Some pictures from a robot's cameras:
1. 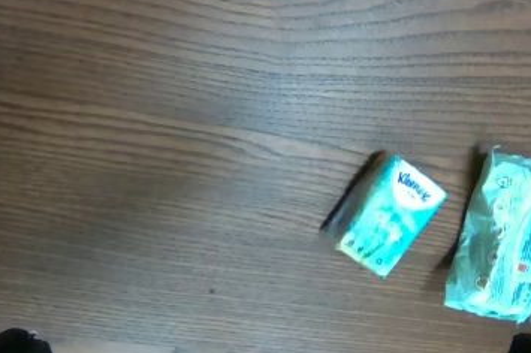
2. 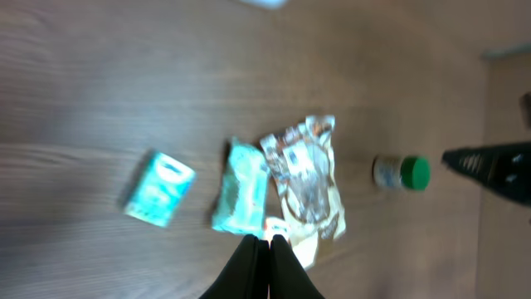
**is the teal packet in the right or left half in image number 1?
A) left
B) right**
B

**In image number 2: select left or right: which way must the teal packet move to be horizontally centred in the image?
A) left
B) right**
B

